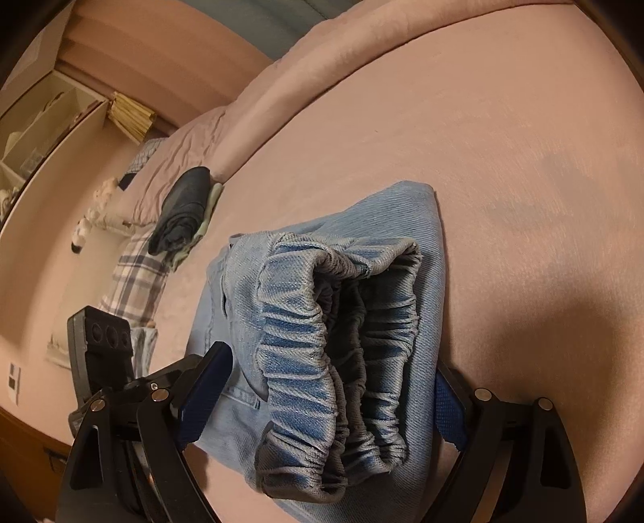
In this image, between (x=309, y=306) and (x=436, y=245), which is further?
(x=436, y=245)

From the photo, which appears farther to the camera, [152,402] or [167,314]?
[167,314]

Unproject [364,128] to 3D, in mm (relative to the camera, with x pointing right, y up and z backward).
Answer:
(39, 130, -194)

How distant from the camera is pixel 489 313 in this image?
0.079 m

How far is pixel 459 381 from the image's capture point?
7.6 centimetres

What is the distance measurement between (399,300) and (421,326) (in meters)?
0.014

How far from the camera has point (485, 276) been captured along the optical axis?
0.085 metres

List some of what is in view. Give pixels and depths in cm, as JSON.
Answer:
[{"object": "dark folded garment", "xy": [183, 209], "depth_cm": 44.9}, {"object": "gathered elastic waistband", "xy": [342, 346], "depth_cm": 8.9}]

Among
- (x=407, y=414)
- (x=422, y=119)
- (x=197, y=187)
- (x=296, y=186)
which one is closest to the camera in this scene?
(x=407, y=414)

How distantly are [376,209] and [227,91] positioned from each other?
1056 mm

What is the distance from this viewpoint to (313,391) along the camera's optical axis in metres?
0.065

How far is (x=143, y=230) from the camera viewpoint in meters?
0.765

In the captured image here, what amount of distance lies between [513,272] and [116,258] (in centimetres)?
124.1

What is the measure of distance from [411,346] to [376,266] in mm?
33

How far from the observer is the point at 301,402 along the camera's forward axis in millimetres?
66

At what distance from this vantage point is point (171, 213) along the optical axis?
0.458m

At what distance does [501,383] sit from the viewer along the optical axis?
6.5 cm

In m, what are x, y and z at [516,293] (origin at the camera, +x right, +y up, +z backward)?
(0.074, -0.008, -0.073)
